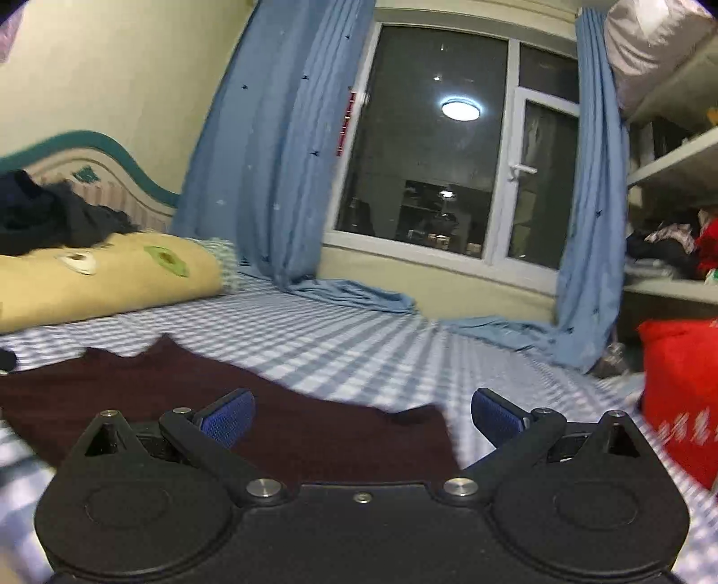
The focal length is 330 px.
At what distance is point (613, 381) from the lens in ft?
2.538

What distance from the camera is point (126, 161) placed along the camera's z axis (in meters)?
1.205

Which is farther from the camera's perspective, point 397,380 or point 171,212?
point 171,212

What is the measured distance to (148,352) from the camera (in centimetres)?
46.9

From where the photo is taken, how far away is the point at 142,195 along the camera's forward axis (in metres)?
1.361

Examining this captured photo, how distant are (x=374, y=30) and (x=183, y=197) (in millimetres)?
1494

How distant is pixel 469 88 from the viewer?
1.448 m

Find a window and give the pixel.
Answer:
(448, 149)

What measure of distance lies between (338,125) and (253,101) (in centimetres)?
56.3

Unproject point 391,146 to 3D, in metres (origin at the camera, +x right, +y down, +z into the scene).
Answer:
(0.137, -0.846, 1.594)

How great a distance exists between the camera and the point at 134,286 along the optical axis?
685 mm

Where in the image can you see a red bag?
(677, 395)

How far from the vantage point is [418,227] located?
1.595m

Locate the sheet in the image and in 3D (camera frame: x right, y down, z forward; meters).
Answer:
(404, 354), at (0.100, 0.112, 0.844)

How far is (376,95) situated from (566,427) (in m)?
1.925

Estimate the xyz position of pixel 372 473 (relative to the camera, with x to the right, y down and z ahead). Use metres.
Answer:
(0.008, 0.167, 0.315)

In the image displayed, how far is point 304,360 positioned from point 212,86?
6.152 ft

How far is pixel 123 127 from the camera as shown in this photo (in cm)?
111.4

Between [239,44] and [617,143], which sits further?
[239,44]
